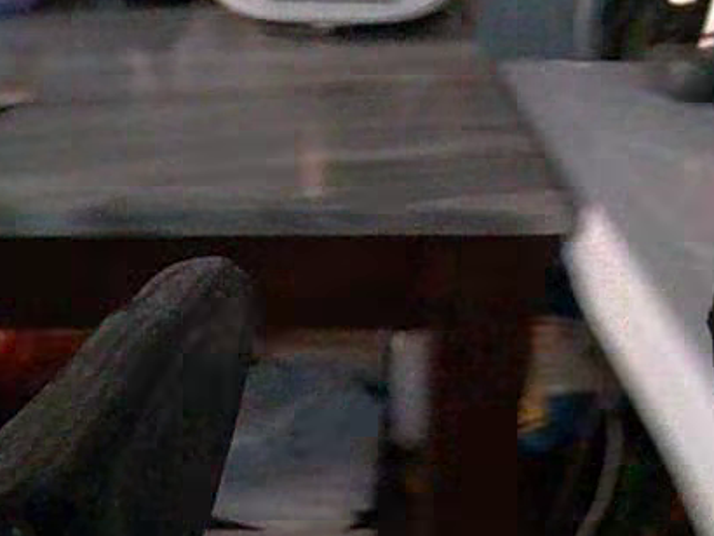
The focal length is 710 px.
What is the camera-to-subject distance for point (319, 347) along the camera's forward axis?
0.935 meters

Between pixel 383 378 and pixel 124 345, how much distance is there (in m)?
0.813

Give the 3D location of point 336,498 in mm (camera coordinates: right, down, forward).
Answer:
(-21, 258, 793)

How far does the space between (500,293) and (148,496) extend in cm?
29.6

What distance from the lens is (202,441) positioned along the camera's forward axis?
82 mm

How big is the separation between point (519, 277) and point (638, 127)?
13.4 cm

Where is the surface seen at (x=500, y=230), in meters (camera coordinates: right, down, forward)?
(0.068, -0.018, 0.329)

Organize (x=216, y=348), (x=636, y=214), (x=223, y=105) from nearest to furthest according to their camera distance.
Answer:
(x=216, y=348) < (x=636, y=214) < (x=223, y=105)

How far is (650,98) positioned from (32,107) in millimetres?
406

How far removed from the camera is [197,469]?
0.080 meters

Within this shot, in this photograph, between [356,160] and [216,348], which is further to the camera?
[356,160]

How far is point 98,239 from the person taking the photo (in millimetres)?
346

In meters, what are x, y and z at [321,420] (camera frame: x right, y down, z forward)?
(-0.042, 0.182, 0.851)

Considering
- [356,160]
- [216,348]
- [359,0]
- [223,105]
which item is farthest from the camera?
[359,0]

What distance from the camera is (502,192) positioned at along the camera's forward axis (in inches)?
13.09

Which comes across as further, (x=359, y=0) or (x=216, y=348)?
(x=359, y=0)

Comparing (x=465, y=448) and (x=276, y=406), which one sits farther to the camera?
(x=276, y=406)

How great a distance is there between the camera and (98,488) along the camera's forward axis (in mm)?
62

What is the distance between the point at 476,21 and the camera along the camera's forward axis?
673mm

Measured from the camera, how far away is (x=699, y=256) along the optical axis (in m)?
0.266

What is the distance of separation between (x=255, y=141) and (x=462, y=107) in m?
0.139

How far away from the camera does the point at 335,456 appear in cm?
82.1
